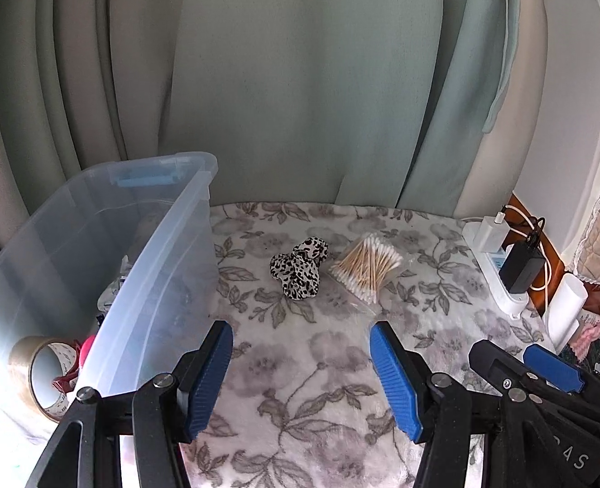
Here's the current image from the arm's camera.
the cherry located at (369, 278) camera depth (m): Can't see any cherry.
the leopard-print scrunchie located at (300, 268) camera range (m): 0.313
